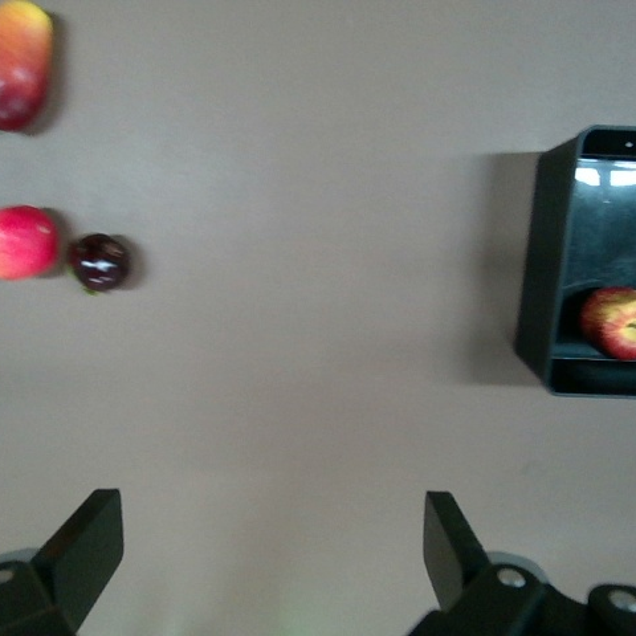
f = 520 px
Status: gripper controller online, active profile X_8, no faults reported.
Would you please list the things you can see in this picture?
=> I can see a red and yellow mango-like fruit, a pinkish-red round fruit, a dark purple round item, a dark container with a red and yellow apple-like fruit in it, and black gripper fingers.
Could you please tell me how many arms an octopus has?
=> An octopus has eight arms.
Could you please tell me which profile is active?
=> X_8
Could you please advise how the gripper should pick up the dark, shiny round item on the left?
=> Gently, from its sides.
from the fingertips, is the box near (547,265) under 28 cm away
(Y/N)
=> N
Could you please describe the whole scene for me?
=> The view looks onto a plain, light grey surface with several fruit-like objects on the left and a dark open container on the right, which holds one more. Two black gripper fingers reach in from the bottom edge.
